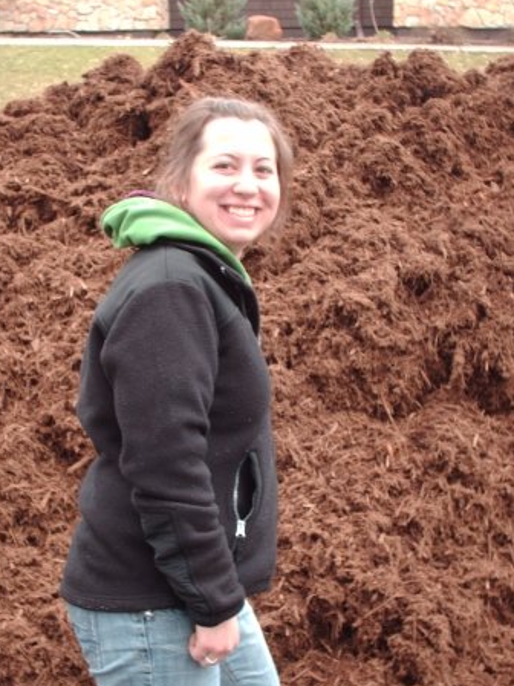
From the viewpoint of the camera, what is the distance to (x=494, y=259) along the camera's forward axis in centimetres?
450

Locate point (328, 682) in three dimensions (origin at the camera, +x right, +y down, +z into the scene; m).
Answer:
(0.20, 0.95, 3.28)

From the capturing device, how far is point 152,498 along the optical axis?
6.17 ft

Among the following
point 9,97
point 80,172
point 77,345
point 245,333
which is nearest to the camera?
point 245,333

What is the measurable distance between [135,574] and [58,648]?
4.82 feet

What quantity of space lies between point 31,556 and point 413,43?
50.1 ft

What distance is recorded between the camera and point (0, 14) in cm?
2289

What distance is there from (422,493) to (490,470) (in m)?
0.27

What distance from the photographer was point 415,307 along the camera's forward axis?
4336mm

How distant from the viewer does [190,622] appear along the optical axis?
199 cm

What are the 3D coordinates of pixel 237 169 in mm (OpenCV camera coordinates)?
(-36, -323, 2165)

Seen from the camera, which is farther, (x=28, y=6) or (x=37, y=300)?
(x=28, y=6)

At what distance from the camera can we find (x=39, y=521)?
370cm

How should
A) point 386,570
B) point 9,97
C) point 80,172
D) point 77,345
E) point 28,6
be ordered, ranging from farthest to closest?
1. point 28,6
2. point 9,97
3. point 80,172
4. point 77,345
5. point 386,570

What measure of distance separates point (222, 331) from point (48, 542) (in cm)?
188

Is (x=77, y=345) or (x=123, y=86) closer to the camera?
(x=77, y=345)

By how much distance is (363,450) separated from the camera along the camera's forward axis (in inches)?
154

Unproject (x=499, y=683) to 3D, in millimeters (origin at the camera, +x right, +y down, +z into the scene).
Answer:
(671, 942, 3259)

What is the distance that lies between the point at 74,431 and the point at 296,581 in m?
0.95

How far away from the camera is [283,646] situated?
3.38 metres

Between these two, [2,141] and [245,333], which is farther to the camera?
[2,141]

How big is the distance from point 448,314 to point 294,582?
131 cm

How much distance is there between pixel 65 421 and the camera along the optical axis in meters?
3.92
